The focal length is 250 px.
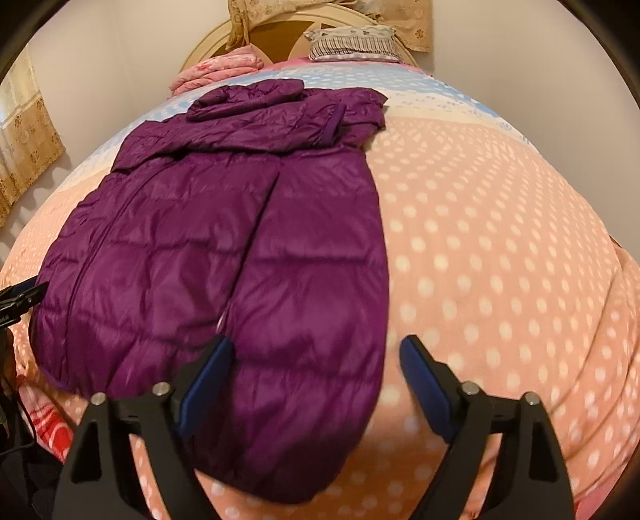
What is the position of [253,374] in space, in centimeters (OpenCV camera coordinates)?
(-2.4, 4.2, 9.4)

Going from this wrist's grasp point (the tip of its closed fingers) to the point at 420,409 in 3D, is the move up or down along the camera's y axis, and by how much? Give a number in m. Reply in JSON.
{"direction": "down", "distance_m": 0.023}

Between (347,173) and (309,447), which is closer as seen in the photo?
(309,447)

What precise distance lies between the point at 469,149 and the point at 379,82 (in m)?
0.460

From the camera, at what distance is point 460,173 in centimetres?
17.5

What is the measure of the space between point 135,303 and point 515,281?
21.9 centimetres

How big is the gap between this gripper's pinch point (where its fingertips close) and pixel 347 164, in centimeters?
12.9

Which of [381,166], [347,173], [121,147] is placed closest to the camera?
[347,173]

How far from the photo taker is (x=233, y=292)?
0.119 m

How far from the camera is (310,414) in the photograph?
0.274 feet

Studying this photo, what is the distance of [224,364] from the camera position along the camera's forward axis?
0.303ft

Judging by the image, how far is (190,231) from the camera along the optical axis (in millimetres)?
136

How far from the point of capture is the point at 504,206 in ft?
0.473

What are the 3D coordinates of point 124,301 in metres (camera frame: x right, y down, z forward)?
(-0.107, 0.017, 0.109)

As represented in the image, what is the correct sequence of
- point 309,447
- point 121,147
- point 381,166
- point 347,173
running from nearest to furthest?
point 309,447 → point 347,173 → point 381,166 → point 121,147

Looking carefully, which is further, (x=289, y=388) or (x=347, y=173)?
(x=347, y=173)

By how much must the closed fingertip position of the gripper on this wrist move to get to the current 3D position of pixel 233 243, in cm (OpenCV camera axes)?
(-4.6, -5.3, 0.3)

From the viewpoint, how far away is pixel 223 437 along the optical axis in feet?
0.266

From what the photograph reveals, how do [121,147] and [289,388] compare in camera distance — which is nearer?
[289,388]

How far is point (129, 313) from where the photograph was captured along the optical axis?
0.345 ft

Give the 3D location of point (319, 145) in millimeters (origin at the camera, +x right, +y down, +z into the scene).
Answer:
(6, -110, 192)

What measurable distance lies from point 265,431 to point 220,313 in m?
0.059

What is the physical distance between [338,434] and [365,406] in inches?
0.62

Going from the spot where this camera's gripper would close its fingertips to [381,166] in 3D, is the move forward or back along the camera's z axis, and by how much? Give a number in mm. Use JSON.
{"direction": "forward", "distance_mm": 57}

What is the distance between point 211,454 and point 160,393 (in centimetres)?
4.2

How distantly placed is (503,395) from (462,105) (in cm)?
55.8

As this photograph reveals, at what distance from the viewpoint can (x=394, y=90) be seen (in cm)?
41.9
